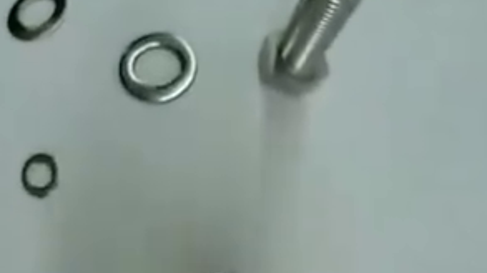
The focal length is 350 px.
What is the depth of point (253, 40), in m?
0.163
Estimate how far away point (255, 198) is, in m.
0.144
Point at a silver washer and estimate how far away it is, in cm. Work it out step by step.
Pixel: (153, 92)
Edges: (120, 67), (196, 67)
Apparent span = 196 - 120 = 76 px
Physical span ≈ 3.5 cm
Depth = focal length * physical span / apparent span = 350 * 3.5 / 76 = 16.1 cm
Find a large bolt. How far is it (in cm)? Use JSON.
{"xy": [293, 65], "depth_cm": 14.3}
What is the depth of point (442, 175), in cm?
15.3
